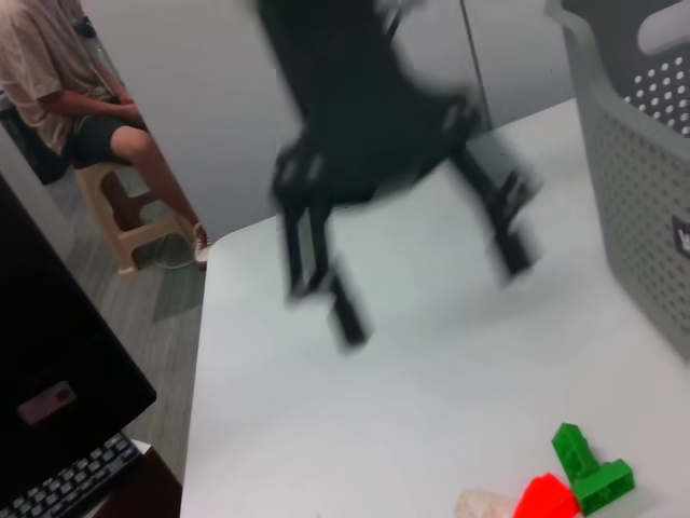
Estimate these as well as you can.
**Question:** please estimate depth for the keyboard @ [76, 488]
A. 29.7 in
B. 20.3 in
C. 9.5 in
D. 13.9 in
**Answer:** A

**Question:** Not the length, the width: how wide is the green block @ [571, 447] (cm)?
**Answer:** 1.6 cm

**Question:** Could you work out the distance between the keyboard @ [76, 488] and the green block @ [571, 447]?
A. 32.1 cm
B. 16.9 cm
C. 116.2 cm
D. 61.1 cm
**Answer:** D

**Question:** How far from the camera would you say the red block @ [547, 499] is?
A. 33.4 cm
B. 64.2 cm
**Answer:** A

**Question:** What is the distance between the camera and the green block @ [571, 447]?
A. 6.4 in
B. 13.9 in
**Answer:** B

